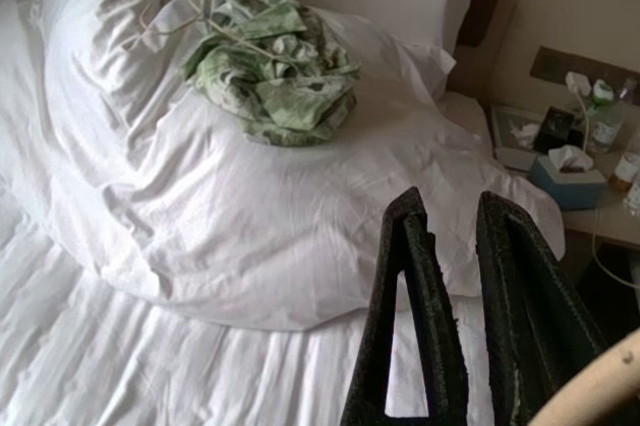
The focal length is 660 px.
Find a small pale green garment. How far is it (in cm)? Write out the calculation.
Pixel: (287, 92)
Edge pixels: (200, 2), (339, 126)
Size in the image = sqrt((339 - 200)^2 + (126 - 2)^2) = 186 px
True size: about 28.7 cm
Distance = focal length * true size / size in the image = 660 * 28.7 / 186 = 101.8 cm
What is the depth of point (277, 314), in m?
1.028
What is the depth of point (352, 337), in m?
1.074
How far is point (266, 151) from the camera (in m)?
0.972
